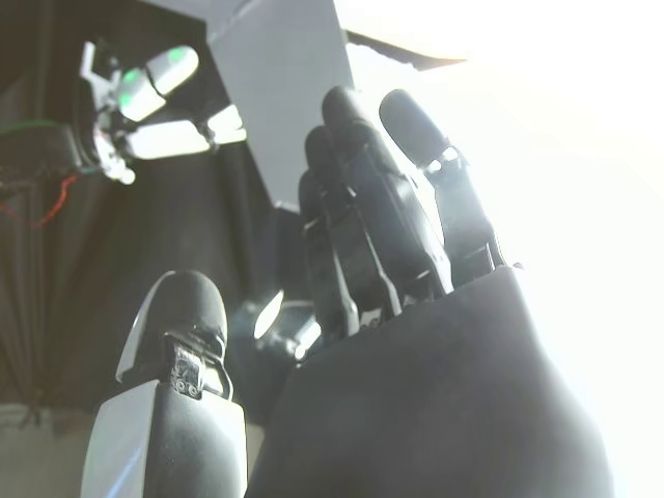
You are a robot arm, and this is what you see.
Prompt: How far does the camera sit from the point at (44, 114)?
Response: Looks like 68 cm.

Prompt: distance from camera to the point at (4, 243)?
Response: 71 cm or so.

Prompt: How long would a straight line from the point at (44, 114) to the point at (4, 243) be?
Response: 29 cm

